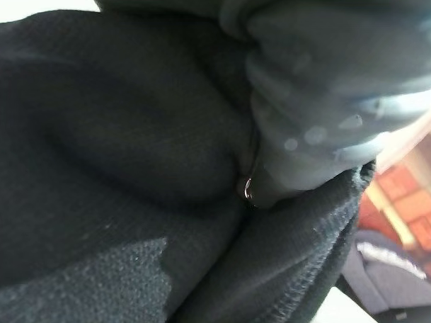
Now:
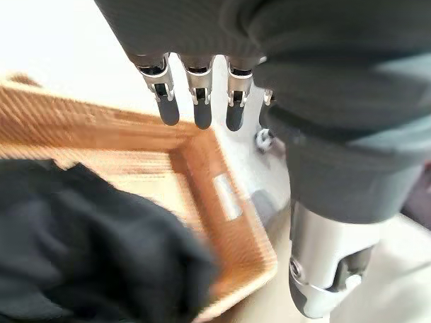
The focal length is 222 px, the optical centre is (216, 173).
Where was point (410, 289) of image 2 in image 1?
out of view
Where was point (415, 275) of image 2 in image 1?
out of view
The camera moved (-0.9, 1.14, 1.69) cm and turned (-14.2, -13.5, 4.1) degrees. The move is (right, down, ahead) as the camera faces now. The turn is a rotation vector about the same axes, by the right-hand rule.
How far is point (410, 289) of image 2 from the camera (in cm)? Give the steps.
In image 1: out of view, so can't triangulate
Depth ≈ 34.9 cm
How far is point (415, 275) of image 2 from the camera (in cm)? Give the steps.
In image 1: out of view, so can't triangulate
Depth ≈ 37.4 cm
